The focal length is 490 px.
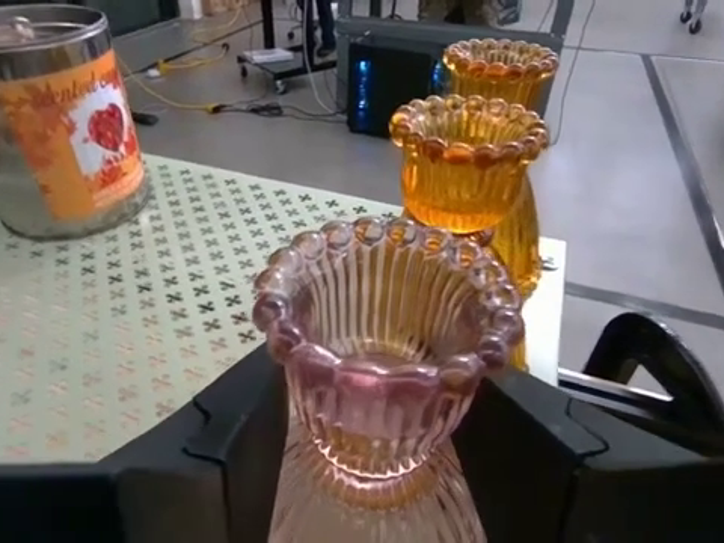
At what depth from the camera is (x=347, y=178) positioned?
2348 mm

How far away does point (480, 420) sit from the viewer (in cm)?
8.6

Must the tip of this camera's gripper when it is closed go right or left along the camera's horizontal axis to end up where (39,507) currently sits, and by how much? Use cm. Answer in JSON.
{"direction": "left", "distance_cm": 2.6}

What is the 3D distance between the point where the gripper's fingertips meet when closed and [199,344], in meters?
0.10

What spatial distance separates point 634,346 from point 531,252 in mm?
192

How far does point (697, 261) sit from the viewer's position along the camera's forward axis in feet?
6.42

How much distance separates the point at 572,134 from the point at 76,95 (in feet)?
10.05

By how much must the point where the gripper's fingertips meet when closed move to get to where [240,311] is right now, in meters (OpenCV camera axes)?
(-0.052, -0.002, 0.087)

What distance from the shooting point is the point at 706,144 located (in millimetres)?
2822

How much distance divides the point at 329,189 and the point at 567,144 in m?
1.41

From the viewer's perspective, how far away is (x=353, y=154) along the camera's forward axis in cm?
255.7

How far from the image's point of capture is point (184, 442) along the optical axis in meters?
0.06

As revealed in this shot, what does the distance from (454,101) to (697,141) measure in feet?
10.96

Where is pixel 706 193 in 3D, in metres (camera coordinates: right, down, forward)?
(1.601, -0.362, 2.384)

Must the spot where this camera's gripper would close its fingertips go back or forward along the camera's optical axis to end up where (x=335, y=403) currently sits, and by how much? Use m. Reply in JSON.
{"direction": "back", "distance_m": 0.036}

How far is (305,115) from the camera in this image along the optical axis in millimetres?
2945

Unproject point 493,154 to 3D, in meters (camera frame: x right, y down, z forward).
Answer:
(0.029, -0.026, 0.112)

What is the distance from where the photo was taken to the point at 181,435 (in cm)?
6.2

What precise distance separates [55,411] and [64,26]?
174 millimetres

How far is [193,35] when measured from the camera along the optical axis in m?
4.38

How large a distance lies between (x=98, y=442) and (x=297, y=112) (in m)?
3.02

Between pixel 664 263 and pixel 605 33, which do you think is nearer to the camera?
pixel 664 263

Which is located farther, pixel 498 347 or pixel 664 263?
pixel 664 263

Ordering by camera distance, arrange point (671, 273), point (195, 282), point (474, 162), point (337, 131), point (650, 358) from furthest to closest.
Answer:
point (337, 131) > point (671, 273) > point (650, 358) > point (195, 282) > point (474, 162)

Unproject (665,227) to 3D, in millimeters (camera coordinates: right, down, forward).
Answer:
(1273, -187, 2141)

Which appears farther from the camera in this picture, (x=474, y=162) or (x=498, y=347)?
(x=474, y=162)

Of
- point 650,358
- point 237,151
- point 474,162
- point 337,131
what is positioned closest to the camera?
point 474,162
